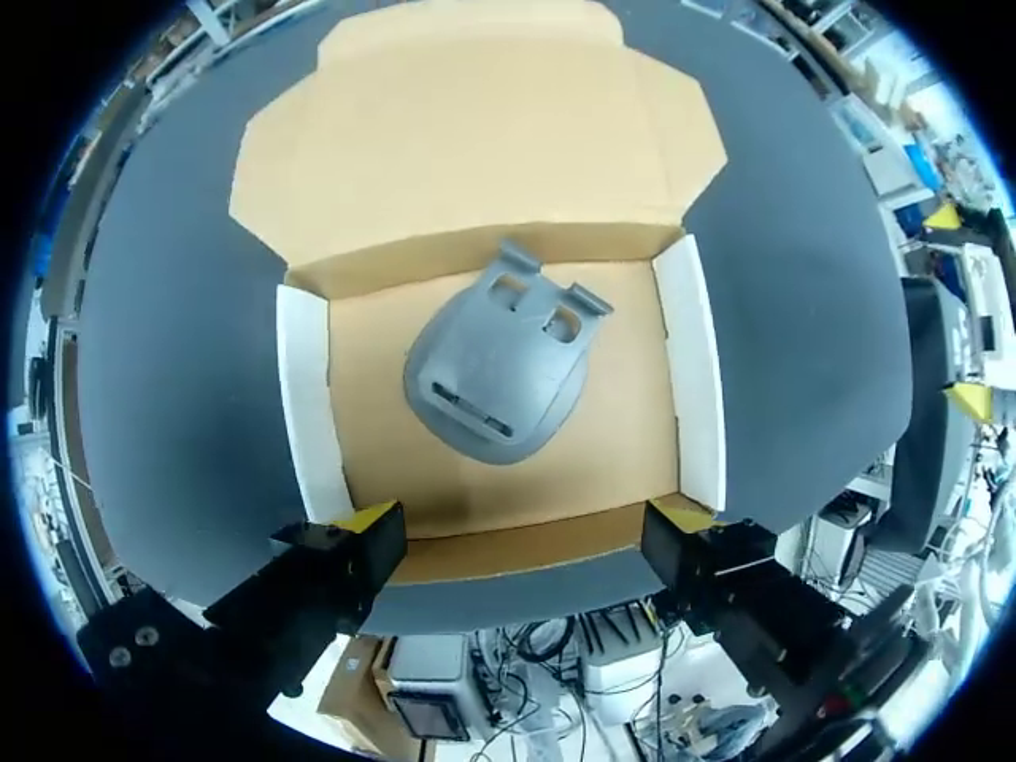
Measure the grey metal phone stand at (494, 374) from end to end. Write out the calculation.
True size: about 9.8 cm
Opposite edges: (451, 445), (551, 281)
Apparent size = sqrt((551 - 451)^2 + (445 - 281)^2) = 192 px
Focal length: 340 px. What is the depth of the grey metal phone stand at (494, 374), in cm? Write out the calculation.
Depth = focal length * true size / apparent size = 340 * 9.8 / 192 = 17.4 cm
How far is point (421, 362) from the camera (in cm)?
16.6
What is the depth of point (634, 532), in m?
0.156
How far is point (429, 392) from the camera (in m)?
0.162
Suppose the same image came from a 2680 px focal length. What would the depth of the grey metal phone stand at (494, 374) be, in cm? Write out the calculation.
Depth = focal length * true size / apparent size = 2680 * 9.8 / 192 = 136.8 cm
